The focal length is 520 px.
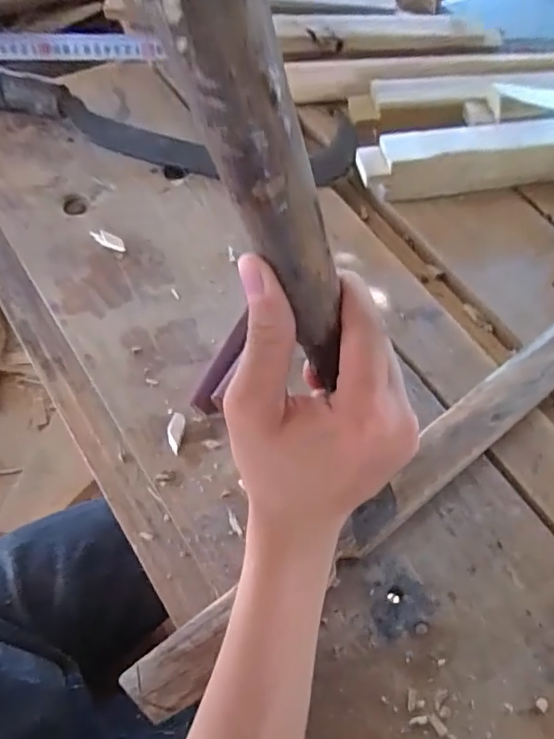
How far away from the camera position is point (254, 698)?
0.214 meters

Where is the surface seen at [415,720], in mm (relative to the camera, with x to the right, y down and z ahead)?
(76, 195, 239)

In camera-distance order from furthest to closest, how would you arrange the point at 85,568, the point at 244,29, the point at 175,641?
the point at 85,568, the point at 175,641, the point at 244,29

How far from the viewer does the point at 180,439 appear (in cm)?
36.8

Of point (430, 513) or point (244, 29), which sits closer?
point (244, 29)

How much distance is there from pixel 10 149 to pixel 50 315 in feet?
0.670

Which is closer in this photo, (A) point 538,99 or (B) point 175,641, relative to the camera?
(B) point 175,641

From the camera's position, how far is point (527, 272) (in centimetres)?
45.3

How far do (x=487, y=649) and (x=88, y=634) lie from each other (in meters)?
0.373

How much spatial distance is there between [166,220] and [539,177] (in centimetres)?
33.7

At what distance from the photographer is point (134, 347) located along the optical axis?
1.407 feet

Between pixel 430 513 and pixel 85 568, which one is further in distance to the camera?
pixel 85 568

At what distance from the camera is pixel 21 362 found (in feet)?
5.309

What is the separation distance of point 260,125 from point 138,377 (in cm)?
24.9

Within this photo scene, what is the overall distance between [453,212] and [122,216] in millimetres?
288

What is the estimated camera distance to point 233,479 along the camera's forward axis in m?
0.349

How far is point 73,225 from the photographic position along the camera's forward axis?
523 millimetres

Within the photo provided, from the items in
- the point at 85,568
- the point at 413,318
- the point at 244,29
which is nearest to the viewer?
the point at 244,29

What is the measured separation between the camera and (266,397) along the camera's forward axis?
230 mm

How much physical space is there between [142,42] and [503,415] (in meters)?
0.537

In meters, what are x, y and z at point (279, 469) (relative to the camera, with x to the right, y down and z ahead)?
(0.003, 0.047, 0.228)

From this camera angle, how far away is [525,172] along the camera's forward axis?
510mm

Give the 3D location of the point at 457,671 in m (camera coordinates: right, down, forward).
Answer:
(0.104, 0.175, 0.254)
